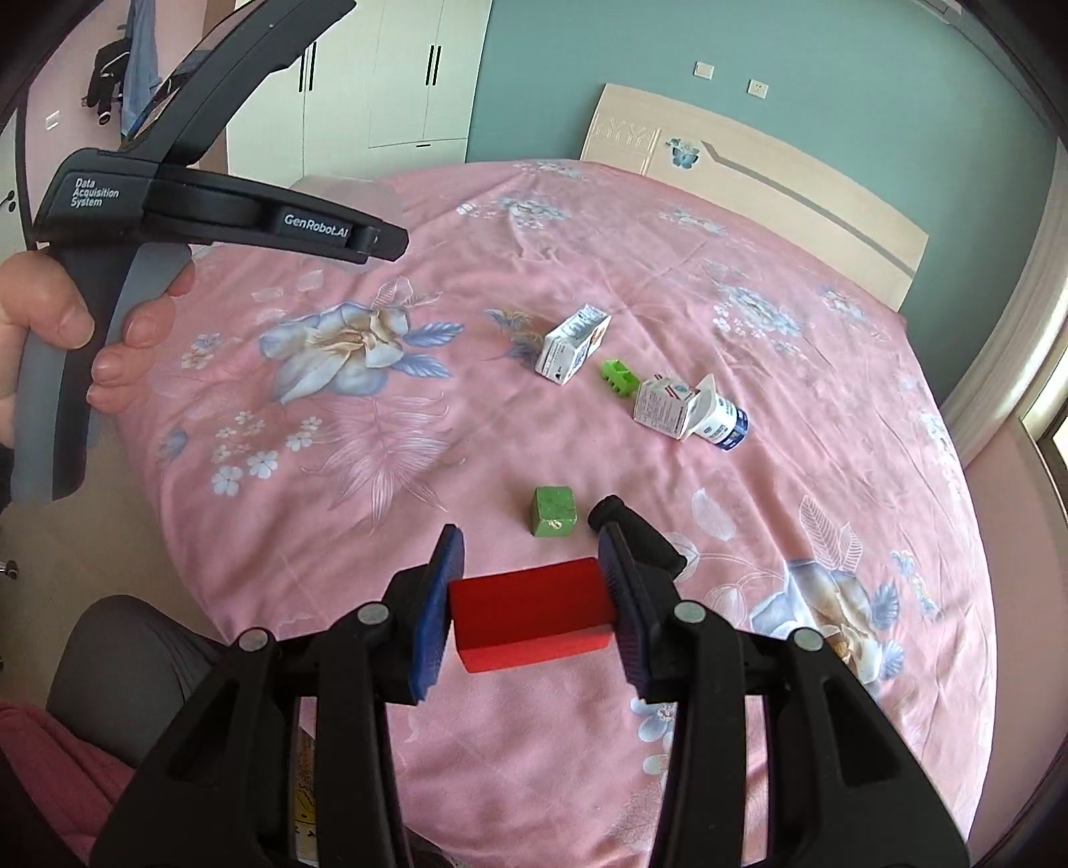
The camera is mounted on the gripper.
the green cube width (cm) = 3
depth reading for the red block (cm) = 9
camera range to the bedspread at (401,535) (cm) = 29
